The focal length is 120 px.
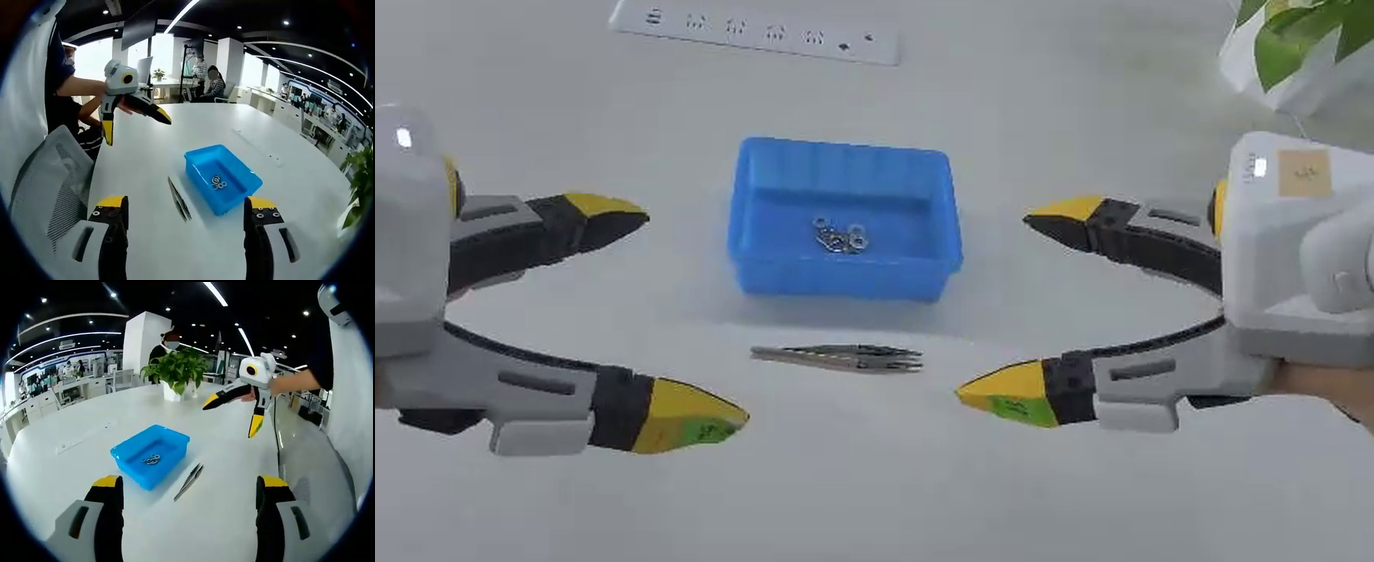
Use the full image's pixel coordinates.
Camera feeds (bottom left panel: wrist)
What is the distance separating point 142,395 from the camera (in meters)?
0.851

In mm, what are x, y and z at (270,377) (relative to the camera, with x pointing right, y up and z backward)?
(187, 103, -221)

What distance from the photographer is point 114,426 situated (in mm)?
428

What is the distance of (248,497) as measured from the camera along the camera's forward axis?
0.206 meters

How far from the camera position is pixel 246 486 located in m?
0.232

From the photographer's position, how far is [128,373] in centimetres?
225.1

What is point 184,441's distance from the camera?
297 millimetres

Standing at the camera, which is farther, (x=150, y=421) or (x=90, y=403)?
(x=90, y=403)

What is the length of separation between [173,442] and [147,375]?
454 millimetres

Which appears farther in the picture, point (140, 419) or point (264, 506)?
point (140, 419)

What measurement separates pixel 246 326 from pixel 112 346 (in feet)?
18.506

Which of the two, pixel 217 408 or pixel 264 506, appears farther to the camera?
pixel 217 408

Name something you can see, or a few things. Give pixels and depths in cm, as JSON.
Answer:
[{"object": "container", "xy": [168, 449], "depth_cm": 34.1}, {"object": "tweezers", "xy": [190, 482], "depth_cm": 24.7}]

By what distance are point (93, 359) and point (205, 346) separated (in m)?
5.032

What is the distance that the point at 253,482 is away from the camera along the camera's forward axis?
24.2 cm

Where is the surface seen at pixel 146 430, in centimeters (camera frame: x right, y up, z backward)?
(-11.8, -2.2, -32.5)

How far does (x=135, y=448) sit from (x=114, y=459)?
68 millimetres

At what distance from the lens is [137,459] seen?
0.930ft
